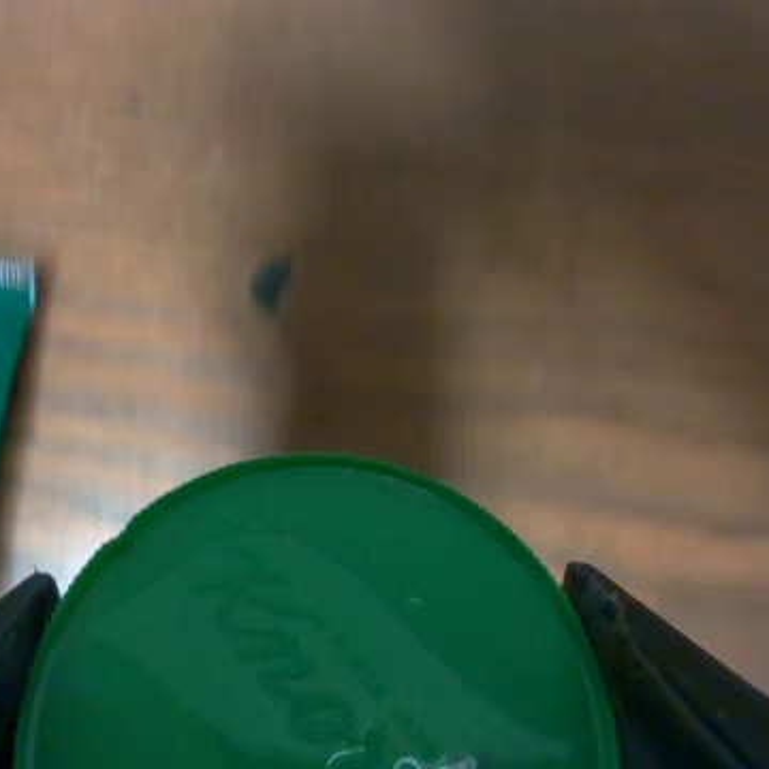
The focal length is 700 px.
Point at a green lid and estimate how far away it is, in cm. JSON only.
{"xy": [315, 620], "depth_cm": 7.6}
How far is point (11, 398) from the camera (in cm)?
19.4
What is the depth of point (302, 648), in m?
0.075
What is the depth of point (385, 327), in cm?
19.4
